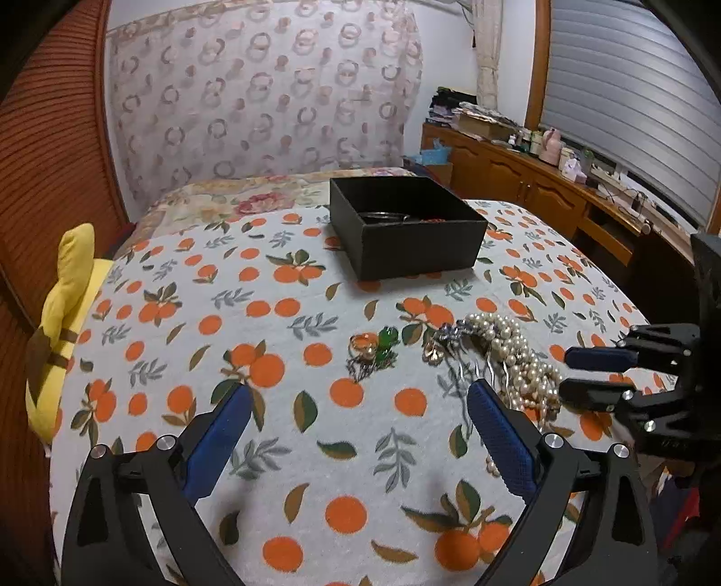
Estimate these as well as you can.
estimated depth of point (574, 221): 1.020 m
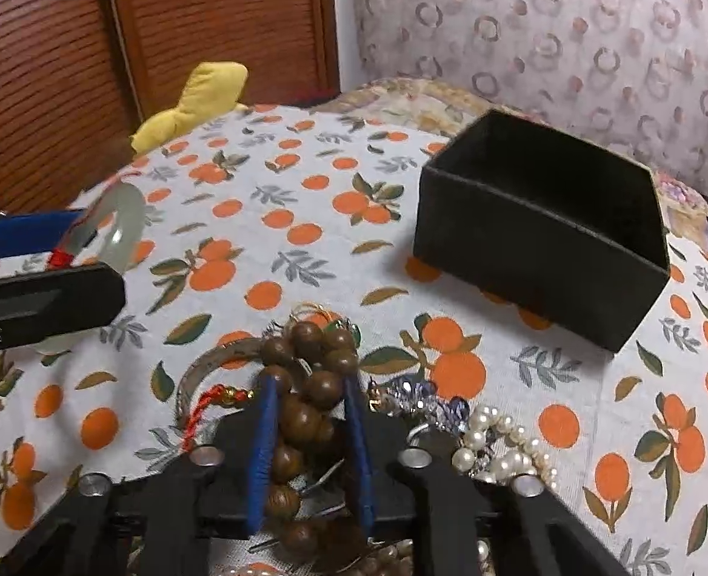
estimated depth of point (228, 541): 0.105 m
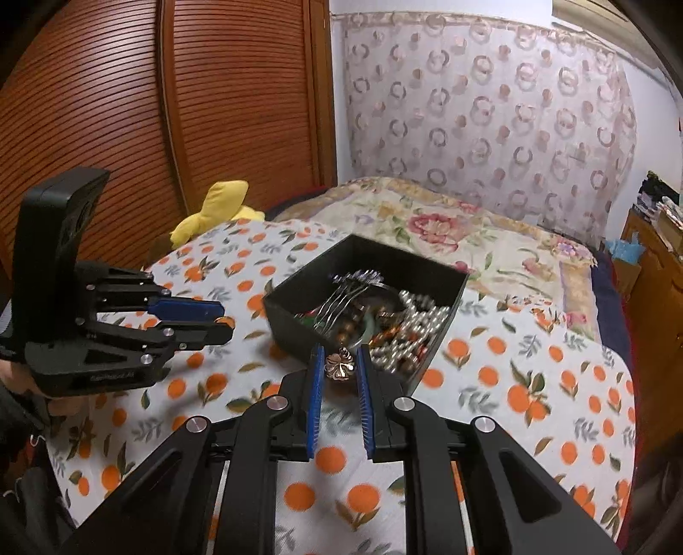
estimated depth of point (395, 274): 0.261 m
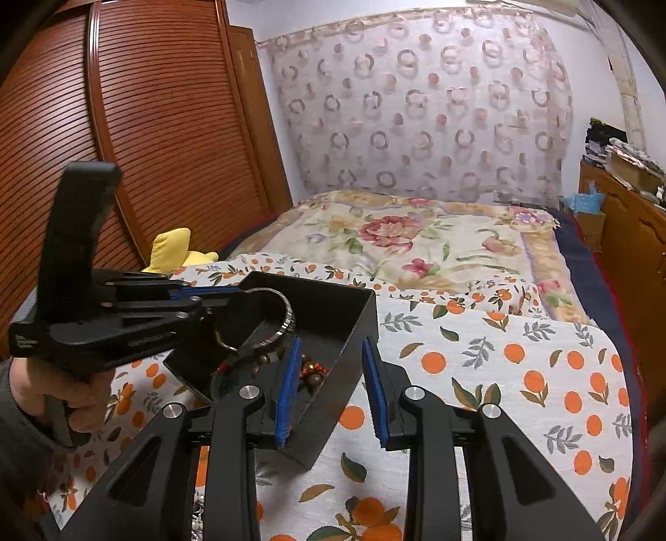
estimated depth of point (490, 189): 1.553 m
